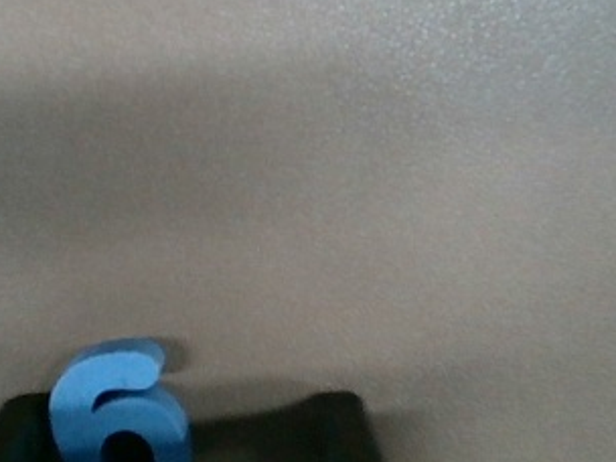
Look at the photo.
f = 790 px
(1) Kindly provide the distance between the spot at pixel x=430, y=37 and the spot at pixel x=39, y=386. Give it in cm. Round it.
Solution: 10
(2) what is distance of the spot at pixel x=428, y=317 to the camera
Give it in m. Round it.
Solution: 0.16
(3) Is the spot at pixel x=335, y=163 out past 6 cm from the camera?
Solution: yes
